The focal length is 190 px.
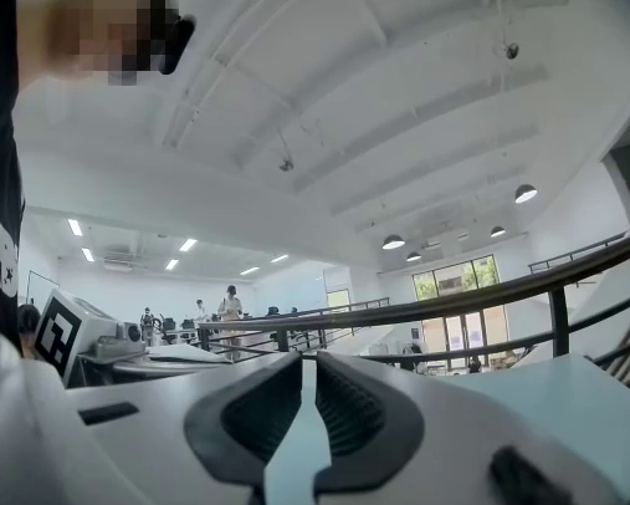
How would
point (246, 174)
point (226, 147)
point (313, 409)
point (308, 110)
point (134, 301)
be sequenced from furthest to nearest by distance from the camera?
point (134, 301) > point (246, 174) > point (226, 147) > point (308, 110) > point (313, 409)

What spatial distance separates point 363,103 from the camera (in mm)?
2586

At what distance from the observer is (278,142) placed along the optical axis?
2.967 metres

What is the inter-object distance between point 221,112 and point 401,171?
4094 millimetres

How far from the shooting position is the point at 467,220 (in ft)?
18.350

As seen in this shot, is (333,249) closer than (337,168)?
No

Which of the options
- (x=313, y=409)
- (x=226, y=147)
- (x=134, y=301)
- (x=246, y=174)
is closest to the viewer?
(x=313, y=409)

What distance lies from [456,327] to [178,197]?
10.020 m

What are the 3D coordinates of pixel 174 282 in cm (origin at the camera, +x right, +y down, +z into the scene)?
(-455.4, 95.3, 510.0)

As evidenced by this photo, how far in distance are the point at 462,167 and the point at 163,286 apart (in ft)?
30.402

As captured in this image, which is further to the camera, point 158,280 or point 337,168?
point 158,280

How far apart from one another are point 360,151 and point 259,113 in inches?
80.28

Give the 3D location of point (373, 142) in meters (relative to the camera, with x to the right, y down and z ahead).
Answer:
(1.142, -2.134, 3.296)

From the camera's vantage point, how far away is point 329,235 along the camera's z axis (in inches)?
212.35

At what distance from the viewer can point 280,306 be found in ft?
17.714

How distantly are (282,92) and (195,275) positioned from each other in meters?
5.191

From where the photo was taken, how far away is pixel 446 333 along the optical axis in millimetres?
6815

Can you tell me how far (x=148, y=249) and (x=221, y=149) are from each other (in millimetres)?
4461

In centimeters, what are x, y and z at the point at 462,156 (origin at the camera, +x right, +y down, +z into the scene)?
(348.5, -229.0, 354.0)

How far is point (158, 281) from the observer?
4825mm

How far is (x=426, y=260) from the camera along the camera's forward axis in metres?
6.311

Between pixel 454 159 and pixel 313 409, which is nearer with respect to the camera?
pixel 313 409

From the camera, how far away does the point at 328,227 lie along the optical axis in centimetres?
544.2
